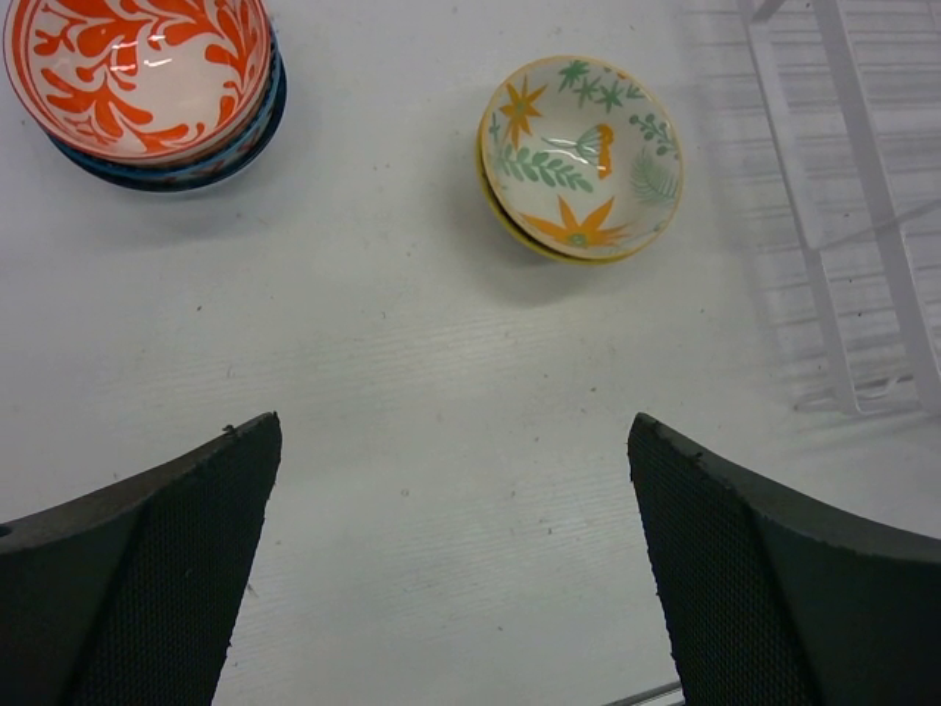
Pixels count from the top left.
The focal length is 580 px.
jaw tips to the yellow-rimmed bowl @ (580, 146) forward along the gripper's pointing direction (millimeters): 266
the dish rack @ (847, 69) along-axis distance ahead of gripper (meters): 0.25
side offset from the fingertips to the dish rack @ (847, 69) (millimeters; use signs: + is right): 219
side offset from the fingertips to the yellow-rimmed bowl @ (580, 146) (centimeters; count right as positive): 7
